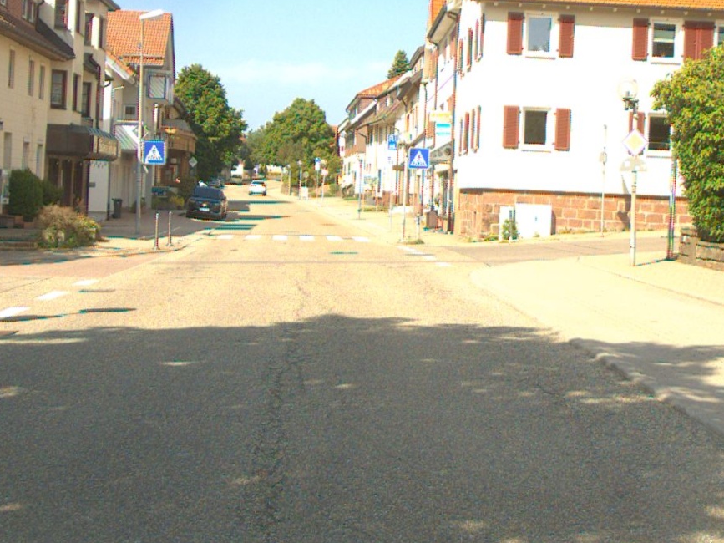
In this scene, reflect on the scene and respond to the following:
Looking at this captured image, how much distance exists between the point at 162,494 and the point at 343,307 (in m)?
11.5

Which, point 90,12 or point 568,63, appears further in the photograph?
point 90,12

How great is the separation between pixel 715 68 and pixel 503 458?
21612mm

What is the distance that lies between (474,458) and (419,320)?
28.0 feet

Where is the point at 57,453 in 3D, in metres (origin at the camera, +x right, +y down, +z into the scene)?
(-1.79, 1.01, 8.04)

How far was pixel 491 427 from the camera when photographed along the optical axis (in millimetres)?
9160

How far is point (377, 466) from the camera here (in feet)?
25.6

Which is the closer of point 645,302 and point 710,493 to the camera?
point 710,493

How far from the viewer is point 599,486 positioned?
23.8 feet

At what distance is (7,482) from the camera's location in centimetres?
732

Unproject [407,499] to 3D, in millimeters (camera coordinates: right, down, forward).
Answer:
(232, 1108, 6952)

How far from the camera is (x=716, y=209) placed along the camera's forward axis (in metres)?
27.9

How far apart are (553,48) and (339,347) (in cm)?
3085

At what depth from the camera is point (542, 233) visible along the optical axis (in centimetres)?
4248

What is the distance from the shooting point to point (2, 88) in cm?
4193

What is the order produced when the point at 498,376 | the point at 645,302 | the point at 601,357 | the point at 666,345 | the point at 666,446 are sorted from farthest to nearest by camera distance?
the point at 645,302
the point at 666,345
the point at 601,357
the point at 498,376
the point at 666,446

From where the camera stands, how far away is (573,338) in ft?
48.1

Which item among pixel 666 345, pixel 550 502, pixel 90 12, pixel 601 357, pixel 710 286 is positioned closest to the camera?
pixel 550 502

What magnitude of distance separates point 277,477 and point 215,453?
0.78 meters

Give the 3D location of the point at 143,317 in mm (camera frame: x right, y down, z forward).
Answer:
(-2681, 542, 16647)

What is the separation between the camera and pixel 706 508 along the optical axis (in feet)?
22.8

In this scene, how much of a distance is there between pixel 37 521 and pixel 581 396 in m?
5.33

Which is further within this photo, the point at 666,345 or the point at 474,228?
the point at 474,228
